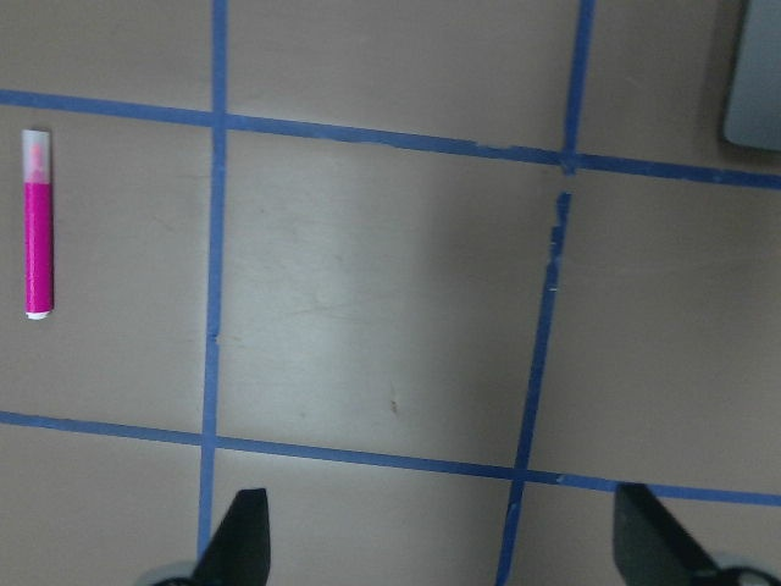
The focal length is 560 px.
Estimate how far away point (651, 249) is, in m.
0.389
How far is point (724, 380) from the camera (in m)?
0.411
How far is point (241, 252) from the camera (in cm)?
38.9
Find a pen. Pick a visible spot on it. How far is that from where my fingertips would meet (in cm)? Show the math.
Where the fingertips would meet: at (437, 497), depth ≈ 16.0 cm
Pen: at (37, 222), depth ≈ 37.9 cm
Forward = object depth - fingertip depth = 37.9 - 16.0 = 21.9 cm
Right of the fingertips ≈ -25.4 cm
Down from the fingertips ≈ -10.5 cm
Total distance = sqrt(forward^2 + right^2 + down^2) = sqrt(21.9^2 + (-25.4)^2 + (-10.5)^2) = 35.1 cm
